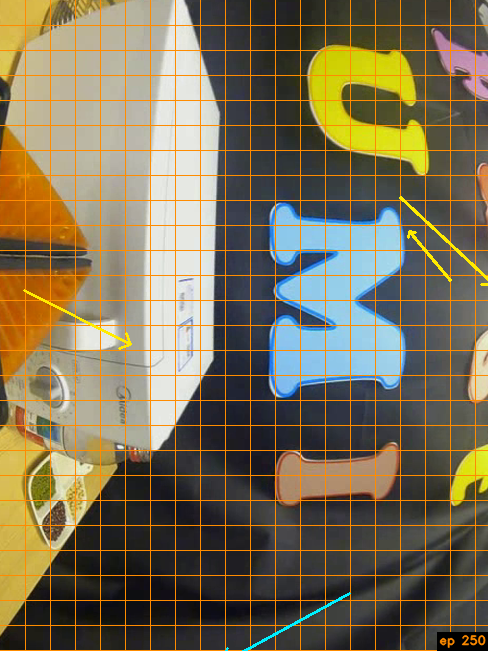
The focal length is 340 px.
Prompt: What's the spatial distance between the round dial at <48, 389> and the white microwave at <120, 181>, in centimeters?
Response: about 17.7 cm

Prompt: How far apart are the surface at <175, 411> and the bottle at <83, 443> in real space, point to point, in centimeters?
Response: about 11.4 cm

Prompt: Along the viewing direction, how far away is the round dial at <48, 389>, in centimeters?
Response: about 23.3 cm

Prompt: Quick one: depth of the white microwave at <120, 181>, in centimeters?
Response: about 20.9 cm

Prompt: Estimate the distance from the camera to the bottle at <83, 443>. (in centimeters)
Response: about 28.6 cm

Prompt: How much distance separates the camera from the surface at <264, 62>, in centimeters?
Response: about 53.5 cm

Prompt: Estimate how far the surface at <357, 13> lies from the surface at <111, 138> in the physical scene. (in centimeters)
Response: about 76.8 cm

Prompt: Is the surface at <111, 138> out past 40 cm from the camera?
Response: no

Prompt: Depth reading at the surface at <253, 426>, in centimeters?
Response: about 61.8 cm

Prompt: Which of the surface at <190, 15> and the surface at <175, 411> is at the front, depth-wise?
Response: the surface at <175, 411>

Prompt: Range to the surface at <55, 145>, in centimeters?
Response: about 20.8 cm

